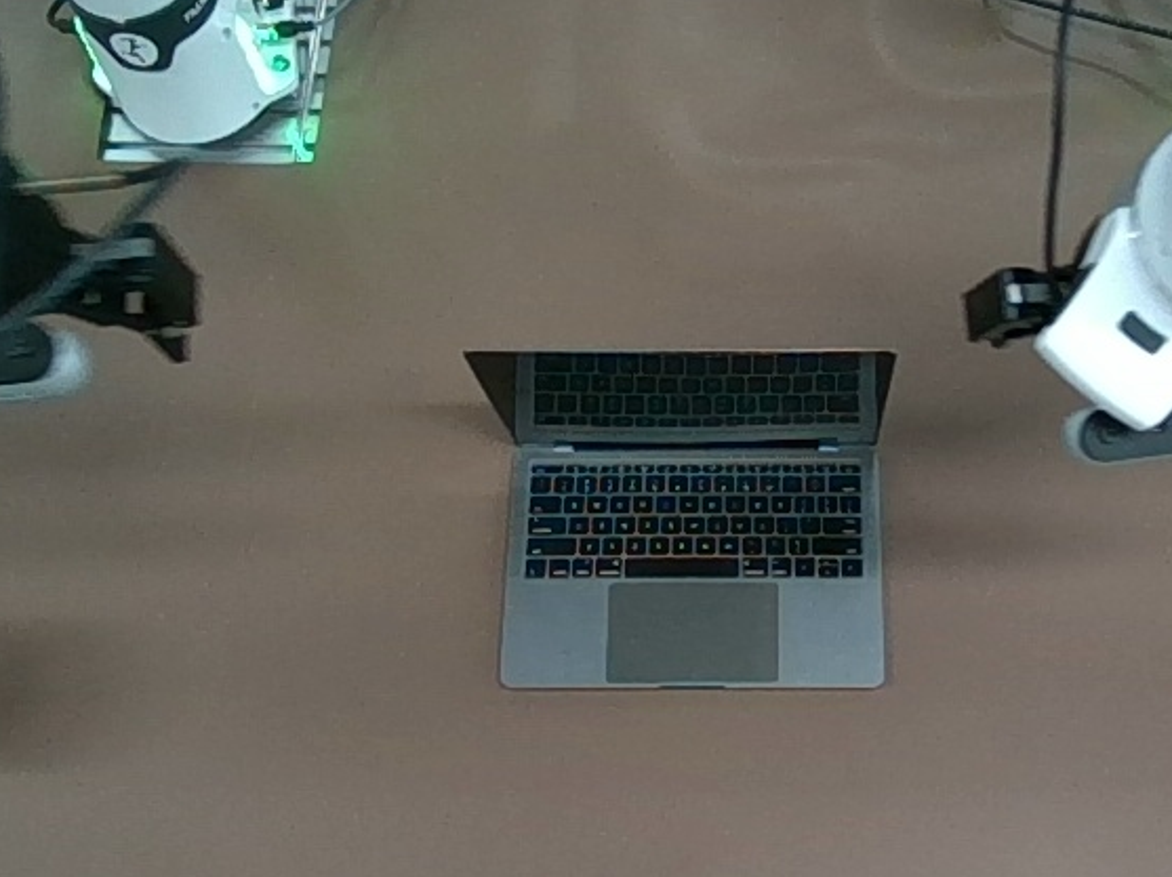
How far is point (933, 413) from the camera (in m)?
1.173
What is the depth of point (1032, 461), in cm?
115.5
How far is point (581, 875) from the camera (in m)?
1.045
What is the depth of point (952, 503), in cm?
114.5
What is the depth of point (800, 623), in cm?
110.2
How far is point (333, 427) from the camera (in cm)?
116.6
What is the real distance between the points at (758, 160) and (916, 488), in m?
0.346
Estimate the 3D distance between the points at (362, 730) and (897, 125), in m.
0.714
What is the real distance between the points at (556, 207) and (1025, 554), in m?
0.523
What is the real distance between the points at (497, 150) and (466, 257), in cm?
11.7
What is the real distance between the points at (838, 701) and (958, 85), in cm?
59.3
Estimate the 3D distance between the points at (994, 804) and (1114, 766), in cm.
10.0
